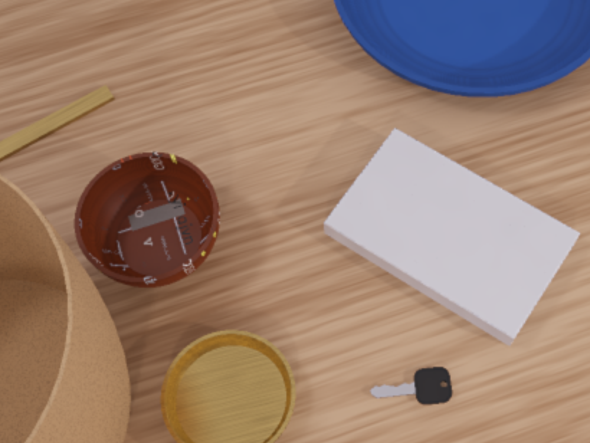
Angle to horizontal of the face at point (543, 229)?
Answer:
0°.
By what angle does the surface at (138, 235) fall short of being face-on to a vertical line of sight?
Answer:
0°.
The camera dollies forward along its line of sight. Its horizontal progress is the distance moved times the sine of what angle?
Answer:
26°.
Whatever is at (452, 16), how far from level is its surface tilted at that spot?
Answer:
0°.
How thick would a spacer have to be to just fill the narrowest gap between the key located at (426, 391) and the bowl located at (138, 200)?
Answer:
12cm.
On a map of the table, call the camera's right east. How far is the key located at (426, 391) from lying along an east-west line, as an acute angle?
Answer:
4°.
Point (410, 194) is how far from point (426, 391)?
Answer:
12cm.
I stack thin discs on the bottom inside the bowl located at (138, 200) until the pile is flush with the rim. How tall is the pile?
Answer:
3cm.
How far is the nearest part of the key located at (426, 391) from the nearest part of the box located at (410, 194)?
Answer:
3cm.
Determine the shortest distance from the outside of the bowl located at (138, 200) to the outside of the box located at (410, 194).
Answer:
6cm.
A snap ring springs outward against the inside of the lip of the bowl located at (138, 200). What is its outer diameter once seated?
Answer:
8cm.
